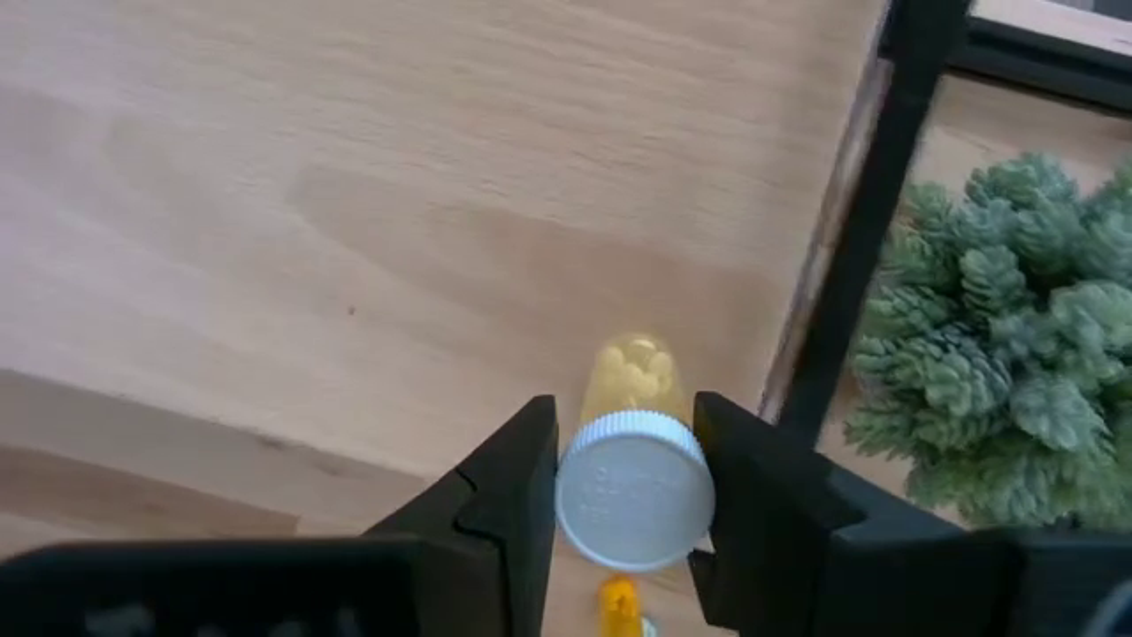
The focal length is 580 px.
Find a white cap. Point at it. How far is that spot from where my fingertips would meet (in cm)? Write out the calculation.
Where the fingertips would meet: pixel (633, 416), depth: about 10.9 cm
White cap: pixel (634, 489), depth: about 8.9 cm
Ahead = object depth - fingertip depth = 8.9 - 10.9 = -2.0 cm
Right of the fingertips: about -0.2 cm
Down from the fingertips: about 0.8 cm
Distance = sqrt(ahead^2 + right^2 + down^2) = sqrt((-2.0)^2 + (-0.2)^2 + 0.8^2) = 2.2 cm
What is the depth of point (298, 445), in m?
0.17
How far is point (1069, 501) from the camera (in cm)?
18.9
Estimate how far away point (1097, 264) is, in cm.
17.7
